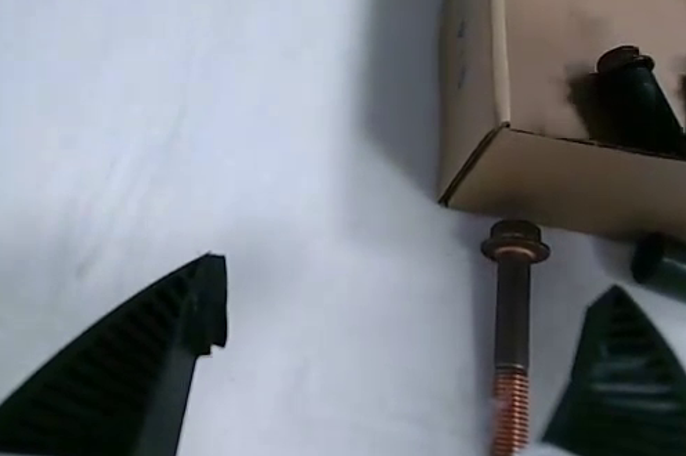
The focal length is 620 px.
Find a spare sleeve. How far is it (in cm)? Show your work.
Location: (671, 264)
Edges: (662, 292), (677, 240)
Apparent size = √((677 − 662)² + (292 − 240)²) = 54 px
True size ≈ 1.7 cm
Distance from the camera = focal length × true size / apparent size = 620 × 1.7 / 54 = 19.5 cm
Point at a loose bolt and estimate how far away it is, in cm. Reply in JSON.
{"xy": [509, 339], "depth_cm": 18.5}
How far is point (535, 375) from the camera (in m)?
0.190
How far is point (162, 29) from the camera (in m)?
0.250
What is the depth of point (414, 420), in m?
0.180
